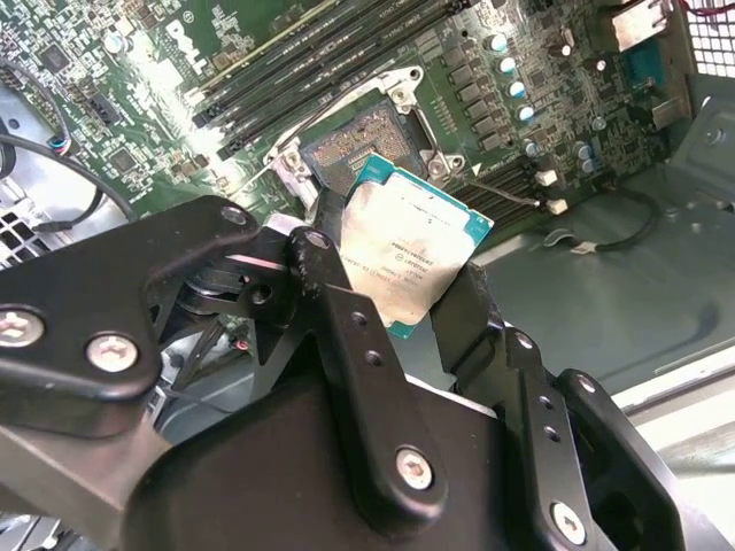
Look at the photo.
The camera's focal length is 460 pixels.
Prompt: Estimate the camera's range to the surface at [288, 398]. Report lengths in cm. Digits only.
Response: 7.4

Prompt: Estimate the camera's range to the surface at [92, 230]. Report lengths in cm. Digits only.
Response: 29.8

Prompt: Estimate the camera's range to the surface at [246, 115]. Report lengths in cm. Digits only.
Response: 25.2

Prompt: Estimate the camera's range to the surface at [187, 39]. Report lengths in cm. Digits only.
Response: 23.7

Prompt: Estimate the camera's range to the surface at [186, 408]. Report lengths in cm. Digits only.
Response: 34.8

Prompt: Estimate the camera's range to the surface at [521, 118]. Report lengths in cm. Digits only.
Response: 25.5

